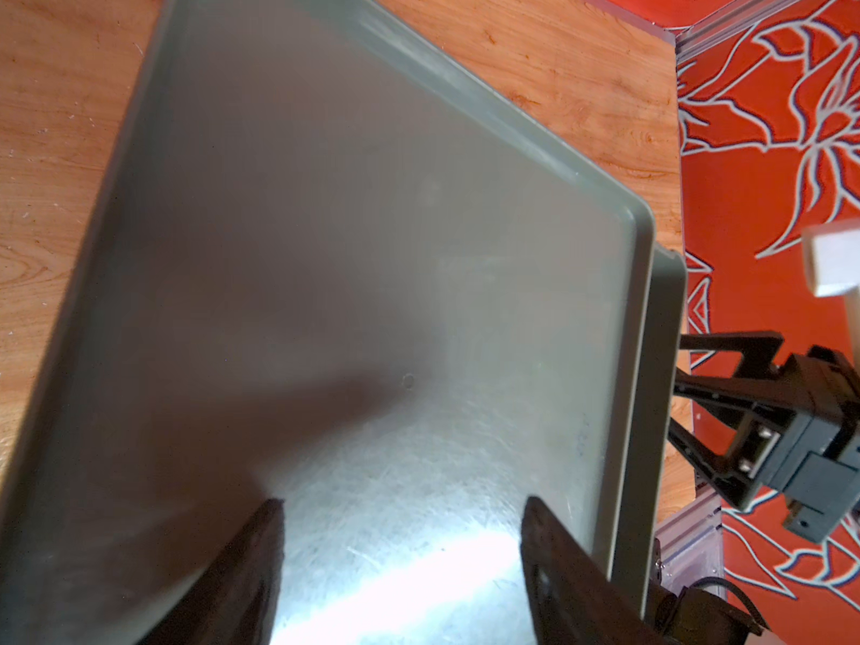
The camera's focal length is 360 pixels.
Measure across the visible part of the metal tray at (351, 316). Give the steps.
Actual size: about 20.4 cm
Edges: (69, 291), (622, 473)
Size in pixels = sqrt((622 - 69)^2 + (473 - 291)^2) = 582 px
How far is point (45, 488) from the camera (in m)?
0.078
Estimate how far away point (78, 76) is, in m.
0.238
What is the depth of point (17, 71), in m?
0.224
